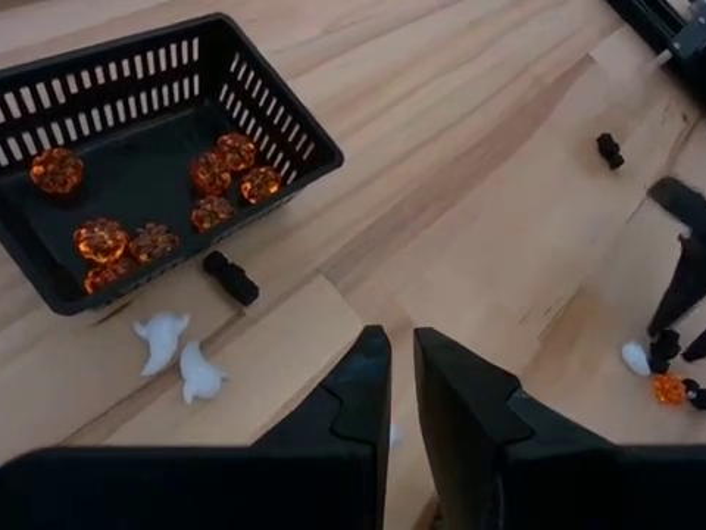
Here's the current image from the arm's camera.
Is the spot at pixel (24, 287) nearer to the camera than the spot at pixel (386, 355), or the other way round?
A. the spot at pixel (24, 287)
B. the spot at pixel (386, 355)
B. the spot at pixel (386, 355)
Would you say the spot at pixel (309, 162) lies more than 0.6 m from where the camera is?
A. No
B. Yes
A. No
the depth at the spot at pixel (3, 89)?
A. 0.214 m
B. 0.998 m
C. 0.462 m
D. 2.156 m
A. 0.214 m
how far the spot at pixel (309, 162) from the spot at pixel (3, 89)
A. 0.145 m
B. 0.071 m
A. 0.145 m
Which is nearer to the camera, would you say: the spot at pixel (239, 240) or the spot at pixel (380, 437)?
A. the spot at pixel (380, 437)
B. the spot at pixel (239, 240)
A. the spot at pixel (380, 437)
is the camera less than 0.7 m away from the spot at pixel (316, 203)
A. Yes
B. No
A. Yes
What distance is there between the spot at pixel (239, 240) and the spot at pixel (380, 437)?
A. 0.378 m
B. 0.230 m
B. 0.230 m
